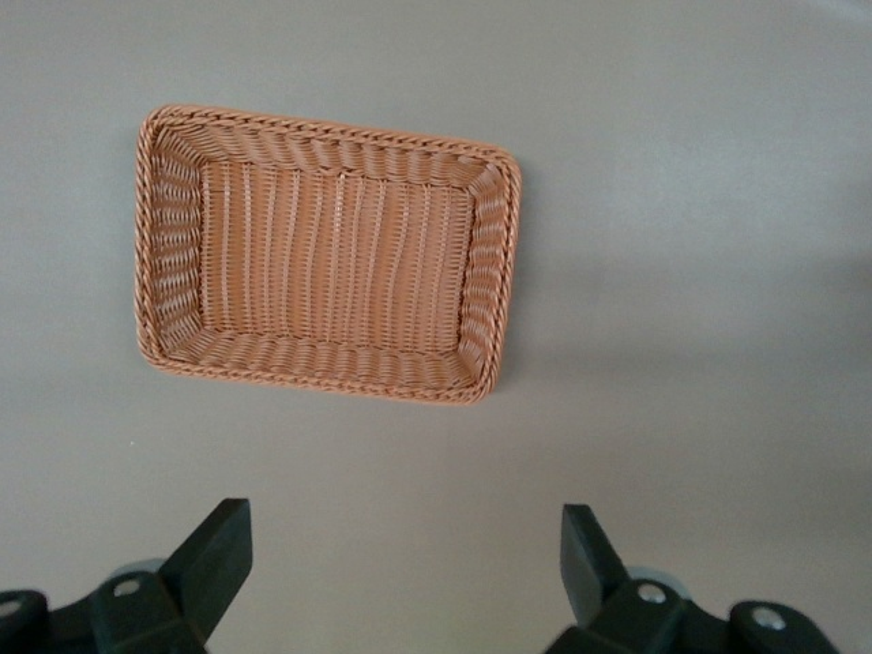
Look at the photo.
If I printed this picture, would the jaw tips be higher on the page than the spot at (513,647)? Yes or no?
Yes.
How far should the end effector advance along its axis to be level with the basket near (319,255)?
15 inches.
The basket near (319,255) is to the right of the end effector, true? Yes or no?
No.
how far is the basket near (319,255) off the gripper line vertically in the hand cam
Up by 4 inches.
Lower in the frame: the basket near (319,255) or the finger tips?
The finger tips.
